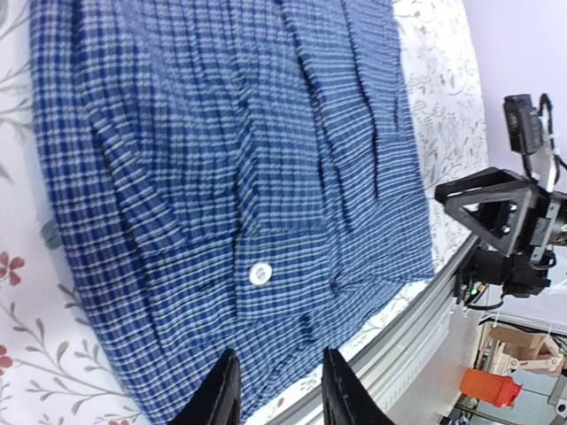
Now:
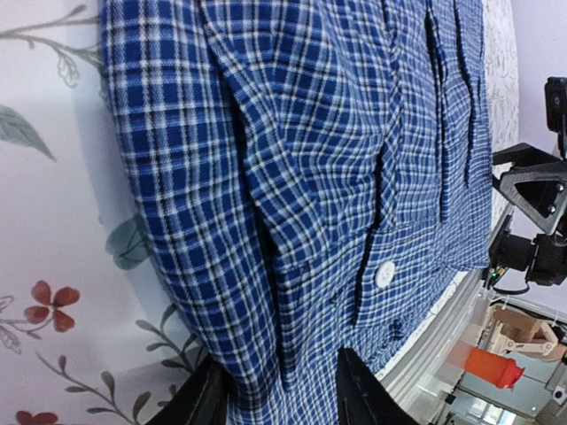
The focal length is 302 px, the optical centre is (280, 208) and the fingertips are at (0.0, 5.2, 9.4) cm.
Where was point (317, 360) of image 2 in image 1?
[196, 339]
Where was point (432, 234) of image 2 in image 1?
[320, 241]
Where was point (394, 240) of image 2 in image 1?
[263, 244]
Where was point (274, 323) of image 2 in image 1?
[142, 296]
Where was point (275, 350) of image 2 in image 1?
[145, 317]
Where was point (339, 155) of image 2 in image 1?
[191, 177]
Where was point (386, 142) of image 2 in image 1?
[239, 165]
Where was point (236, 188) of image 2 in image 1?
[111, 201]
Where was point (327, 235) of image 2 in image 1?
[181, 234]
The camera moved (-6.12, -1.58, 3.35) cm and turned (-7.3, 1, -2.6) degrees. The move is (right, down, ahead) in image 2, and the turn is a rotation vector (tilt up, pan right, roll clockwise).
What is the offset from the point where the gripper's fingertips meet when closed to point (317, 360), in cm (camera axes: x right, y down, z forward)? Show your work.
In image 1: (196, 339)
Lens distortion: too large to triangulate
Depth by eye ~ 11.2 cm
Right of the camera ~ 1.5 cm
Down from the camera ~ 6.2 cm
From the fingertips = (right, down, depth) - fingertips = (1.5, 6.2, 11.2) - (0.0, 5.2, 9.4) = (1.5, 1.0, 1.8) cm
If I closed now, would that point be between the fingertips? maybe
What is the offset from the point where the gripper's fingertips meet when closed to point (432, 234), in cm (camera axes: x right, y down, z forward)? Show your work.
In image 1: (320, 241)
Lens distortion: too large to triangulate
Depth by eye ~ 14.9 cm
Right of the camera ~ 8.2 cm
Down from the camera ~ 1.4 cm
From the fingertips = (right, down, depth) - fingertips = (8.2, 1.4, 14.9) - (0.0, 5.2, 9.4) = (8.2, -3.8, 5.5) cm
If I closed now, would that point be between the fingertips? no
